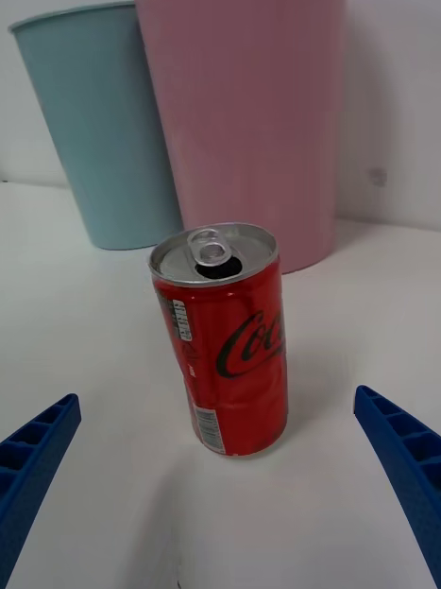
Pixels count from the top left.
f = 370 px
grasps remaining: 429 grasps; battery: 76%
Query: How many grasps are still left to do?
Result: There are 429 grasps remaining.
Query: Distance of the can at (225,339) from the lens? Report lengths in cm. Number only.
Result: 14.3
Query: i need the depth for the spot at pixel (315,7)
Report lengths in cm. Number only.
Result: 23.1
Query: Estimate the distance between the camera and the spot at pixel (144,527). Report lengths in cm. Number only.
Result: 16.2
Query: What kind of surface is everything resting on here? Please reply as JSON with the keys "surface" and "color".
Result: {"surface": "smooth flat surface", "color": "white"}
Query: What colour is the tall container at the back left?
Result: Light teal
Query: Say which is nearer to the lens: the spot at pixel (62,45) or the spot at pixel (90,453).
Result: spot at pixel (90,453)
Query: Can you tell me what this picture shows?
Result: An opened Coca-Cola can stands between two blue gripper fingers, with a pink container and a teal one behind it.
